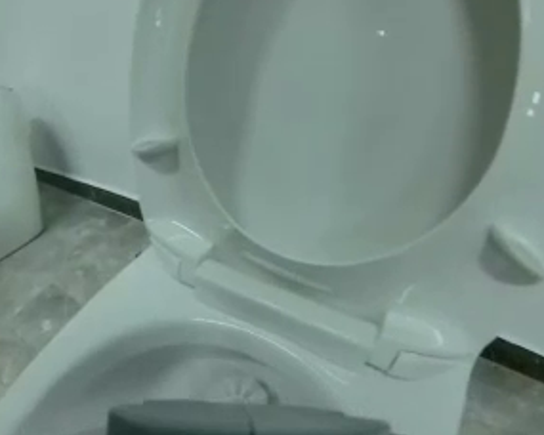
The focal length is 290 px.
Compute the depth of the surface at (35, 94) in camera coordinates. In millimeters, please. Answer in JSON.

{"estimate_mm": 892}

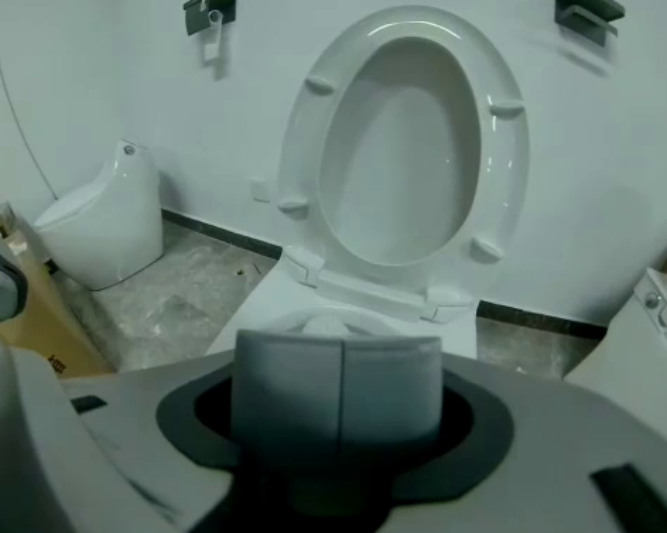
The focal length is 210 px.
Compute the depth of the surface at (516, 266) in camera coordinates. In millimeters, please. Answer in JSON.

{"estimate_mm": 583}

